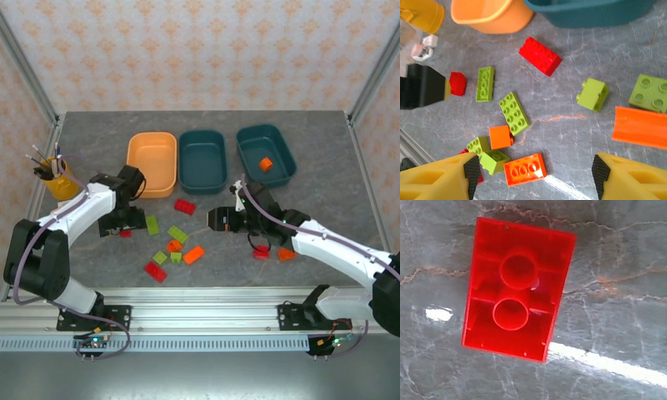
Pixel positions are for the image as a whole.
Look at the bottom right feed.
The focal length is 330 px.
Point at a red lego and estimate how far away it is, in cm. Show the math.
Pixel: (516, 301)
Opposite edges: (503, 352), (527, 225)
Size in pixels = sqrt((527 - 503)^2 + (352 - 225)^2) = 129 px
True size: about 4.8 cm
Distance from the camera = focal length * true size / size in pixels = 330 * 4.8 / 129 = 12.3 cm
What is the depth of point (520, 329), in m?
0.125
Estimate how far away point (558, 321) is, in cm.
13.9
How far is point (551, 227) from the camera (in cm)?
12.5
